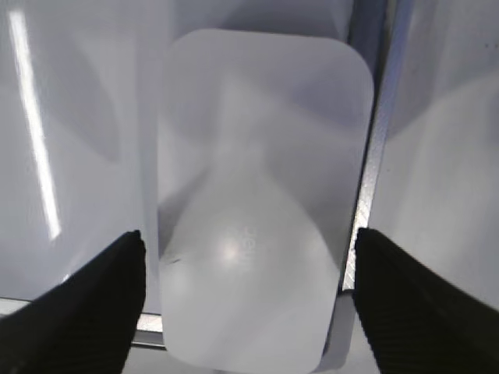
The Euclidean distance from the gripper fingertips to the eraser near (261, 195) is 2 cm.
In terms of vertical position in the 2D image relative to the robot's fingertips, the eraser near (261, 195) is further up.
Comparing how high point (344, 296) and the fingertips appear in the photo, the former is lower.
